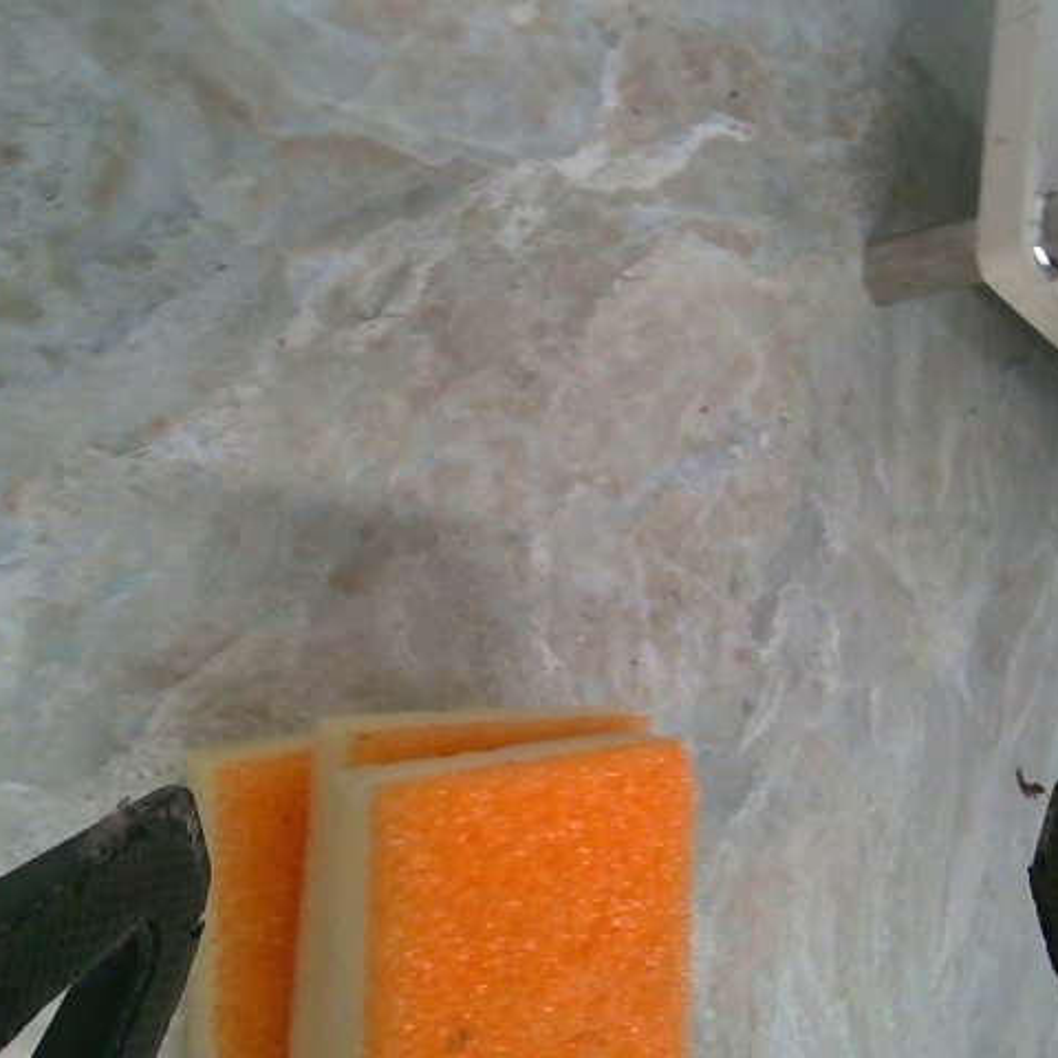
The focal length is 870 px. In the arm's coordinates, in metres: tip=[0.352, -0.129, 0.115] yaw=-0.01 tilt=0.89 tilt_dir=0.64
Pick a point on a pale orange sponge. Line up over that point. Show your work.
Pale orange sponge: at (250, 783)
Where the gripper would land: (242, 704)
Gap right in the picture ≈ -0.005 m
Gap up in the picture ≈ -0.011 m
Picture right, in the arm's axes = (cos(yaw), sin(yaw)) = (cos(-0.01), sin(-0.01)) = (1.000, -0.010)
Picture up, in the arm's axes = (-sin(yaw), cos(yaw)) = (0.010, 1.000)
Move = gap right · picture right + gap up · picture up = -0.005 · (1.000, -0.010) + (-0.011) · (0.010, 1.000) = (-0.005, -0.011) m
Target = tip + move = (0.352, -0.129) + (-0.005, -0.011) = (0.347, -0.140) m
Length of the move = √((-0.005)² + (-0.011)²) = 0.012 m
Lined up before moving (within 0.02 m)? 0.012 < 0.02, so yes
